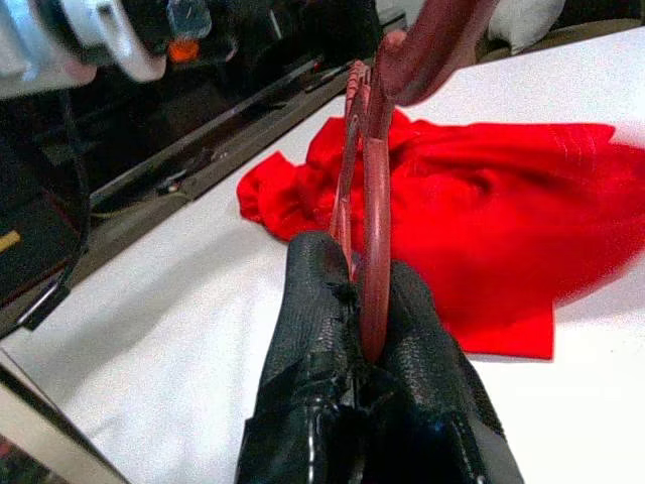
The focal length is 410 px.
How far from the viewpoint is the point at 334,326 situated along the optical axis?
6.3 centimetres

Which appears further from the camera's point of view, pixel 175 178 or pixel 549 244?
pixel 175 178

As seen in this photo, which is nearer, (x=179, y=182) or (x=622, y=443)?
(x=622, y=443)

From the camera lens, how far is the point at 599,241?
0.210 m

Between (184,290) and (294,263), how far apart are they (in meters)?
0.326

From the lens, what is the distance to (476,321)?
0.223 meters

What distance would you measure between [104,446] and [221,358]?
3.38 inches

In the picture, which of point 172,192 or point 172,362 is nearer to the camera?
point 172,362

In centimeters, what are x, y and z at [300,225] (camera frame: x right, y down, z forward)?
(-2.2, -1.4, 38.9)

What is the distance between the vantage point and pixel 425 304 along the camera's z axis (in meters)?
0.071

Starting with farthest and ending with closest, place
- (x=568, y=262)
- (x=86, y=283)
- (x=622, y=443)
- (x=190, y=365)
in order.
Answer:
(x=86, y=283) > (x=190, y=365) > (x=568, y=262) > (x=622, y=443)

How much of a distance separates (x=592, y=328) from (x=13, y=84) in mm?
292

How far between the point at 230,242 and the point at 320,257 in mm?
358

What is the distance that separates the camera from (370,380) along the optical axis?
60mm

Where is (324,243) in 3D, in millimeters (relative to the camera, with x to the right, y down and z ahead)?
(0, 1, 91)

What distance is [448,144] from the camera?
0.322 m

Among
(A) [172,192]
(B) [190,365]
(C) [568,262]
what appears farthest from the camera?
(A) [172,192]

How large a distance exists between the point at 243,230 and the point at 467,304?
10.90 inches

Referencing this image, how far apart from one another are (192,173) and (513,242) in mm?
1065

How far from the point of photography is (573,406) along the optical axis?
169 mm

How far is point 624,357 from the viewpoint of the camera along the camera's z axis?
177 mm

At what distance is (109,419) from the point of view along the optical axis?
27.1 cm

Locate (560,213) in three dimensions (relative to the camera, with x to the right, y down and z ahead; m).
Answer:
(0.138, -0.016, 0.235)
